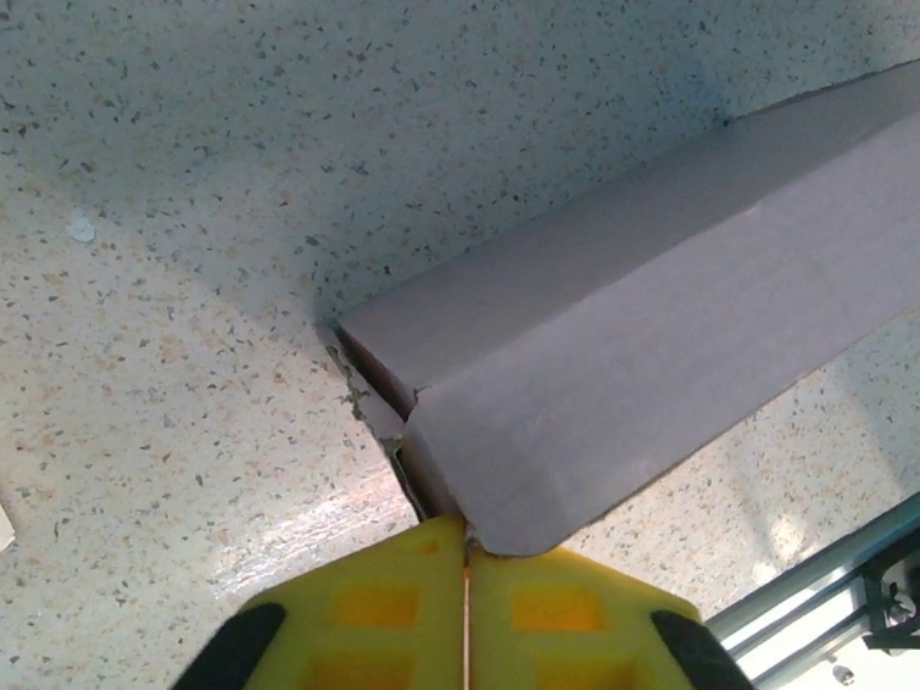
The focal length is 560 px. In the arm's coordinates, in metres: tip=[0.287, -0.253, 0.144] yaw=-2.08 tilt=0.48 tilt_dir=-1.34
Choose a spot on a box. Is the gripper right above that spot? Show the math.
Box: at (561, 362)
Going straight down, the gripper lands at: (347, 383)
Error right in the picture ~ 0.016 m
Error up in the picture ~ 0.031 m
Picture right, in the arm's axes = (cos(yaw), sin(yaw)) = (cos(-2.08), sin(-2.08)) = (-0.487, -0.873)
Picture up, in the arm's axes = (-sin(yaw), cos(yaw)) = (0.873, -0.487)
Move = error right * picture right + error up * picture up = 0.016 * (-0.487, -0.873) + 0.031 * (0.873, -0.487) = (0.019, -0.029) m
Target = tip + move = (0.287, -0.253) + (0.019, -0.029) = (0.306, -0.282) m
Distance to move = sqrt(0.019**2 + (-0.029)**2) = 0.035 m
Lined up (within 0.02 m)? 0.035 >= 0.02, so no
